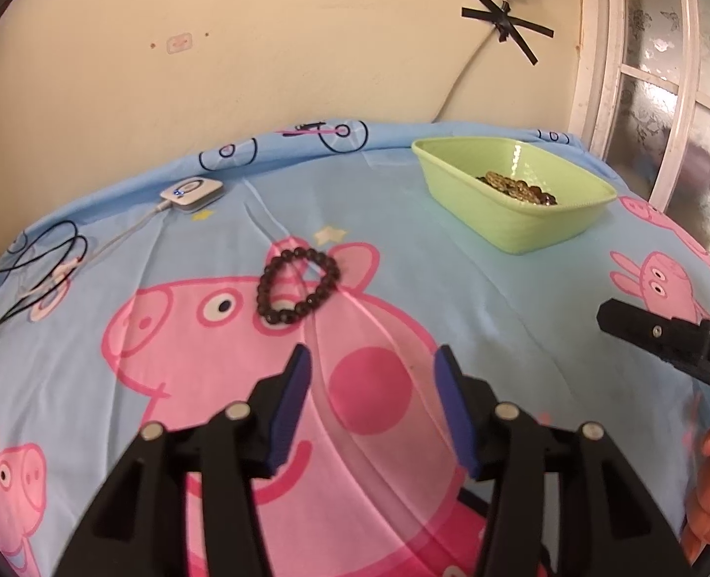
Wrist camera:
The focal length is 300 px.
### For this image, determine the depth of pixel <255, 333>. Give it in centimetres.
17.4 cm

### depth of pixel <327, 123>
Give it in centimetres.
37.1 cm

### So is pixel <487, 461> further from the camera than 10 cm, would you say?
No

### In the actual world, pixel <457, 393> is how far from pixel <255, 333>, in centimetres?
12.7 cm

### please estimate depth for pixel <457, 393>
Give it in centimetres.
8.4 cm

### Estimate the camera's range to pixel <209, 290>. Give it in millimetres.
202 mm

